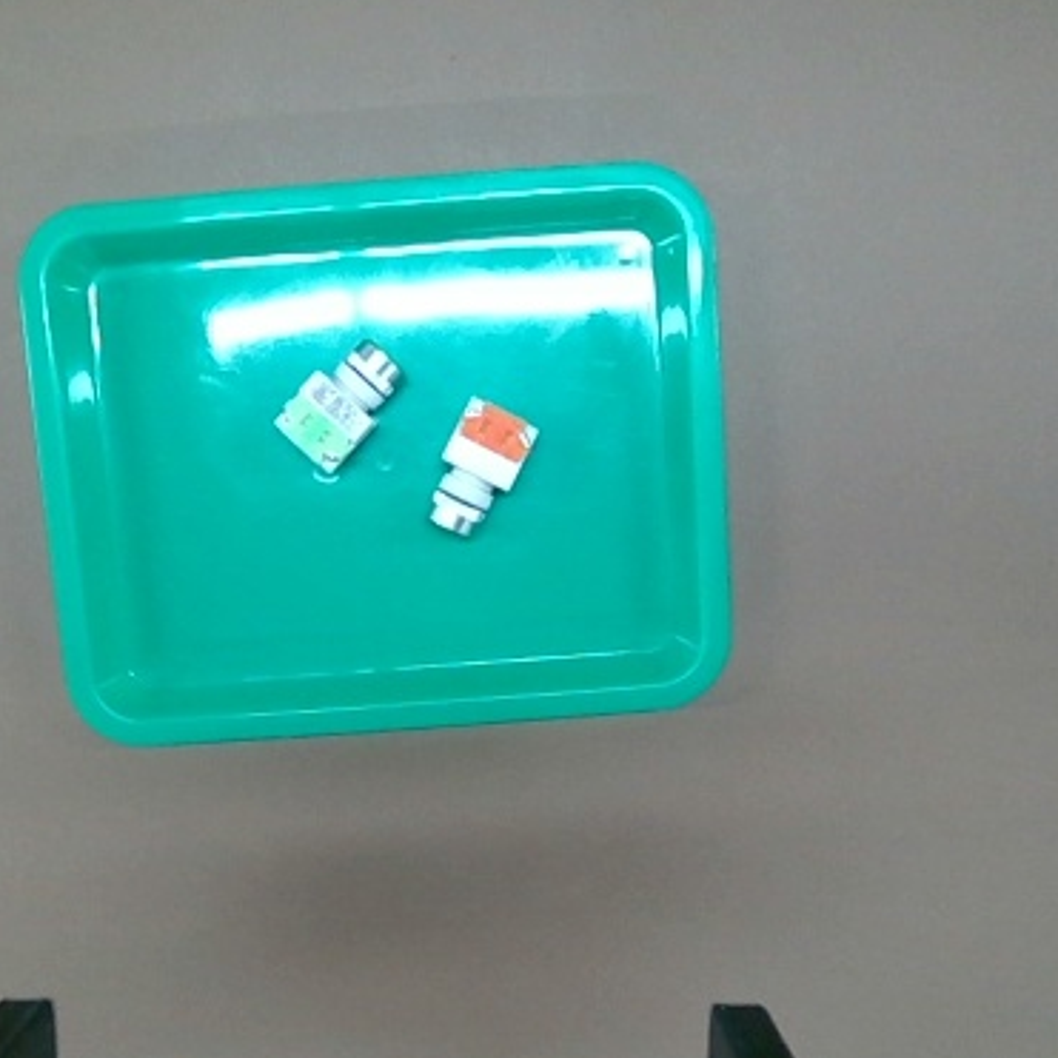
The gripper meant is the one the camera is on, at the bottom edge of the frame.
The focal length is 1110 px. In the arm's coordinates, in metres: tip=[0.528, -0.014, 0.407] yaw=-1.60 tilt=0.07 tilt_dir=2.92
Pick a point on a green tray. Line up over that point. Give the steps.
Green tray: pixel (249, 591)
Going straight down, the gripper lands at: (447, 607)
Gap right in the image ≈ -0.102 m
Gap up in the image ≈ 0.011 m
Image right, in the arm's axes = (cos(yaw), sin(yaw)) = (cos(-1.60), sin(-1.60)) = (-0.029, -1.000)
Image up, in the arm's axes = (-sin(yaw), cos(yaw)) = (1.000, -0.029)
Move = gap right × image right + gap up × image up = -0.102 × (-0.029, -1.000) + 0.011 × (1.000, -0.029) = (0.014, 0.102) m
New position = tip + move = (0.528, -0.014) + (0.014, 0.102) = (0.542, 0.088) m
Length of the move = √(0.014² + 0.102²) = 0.103 m
Already lined up (within 0.02 m)? 0.103 ≥ 0.02, so no
